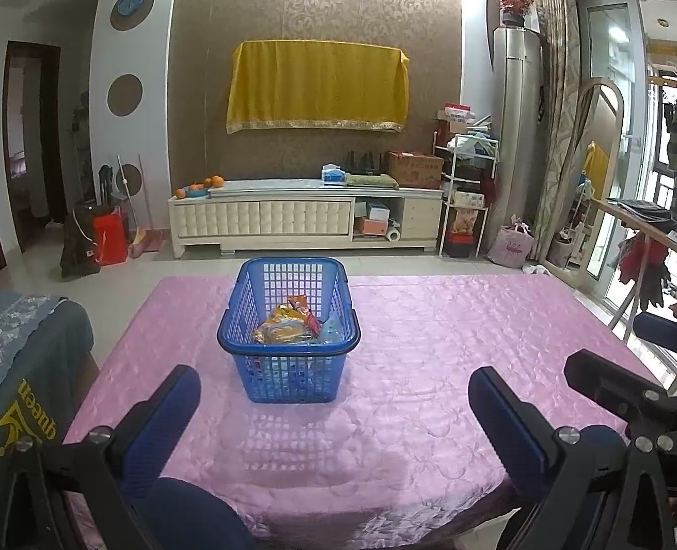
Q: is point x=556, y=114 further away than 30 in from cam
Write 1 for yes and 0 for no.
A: 1
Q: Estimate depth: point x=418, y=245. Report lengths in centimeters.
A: It's about 203.1 cm away.
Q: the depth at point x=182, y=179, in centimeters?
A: Around 194.2 cm.
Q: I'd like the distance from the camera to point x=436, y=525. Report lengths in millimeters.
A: Roughly 329 mm from the viewpoint.
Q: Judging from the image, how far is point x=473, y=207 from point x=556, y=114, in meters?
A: 0.941 m
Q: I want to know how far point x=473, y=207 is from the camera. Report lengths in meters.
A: Roughly 1.870 m from the viewpoint.
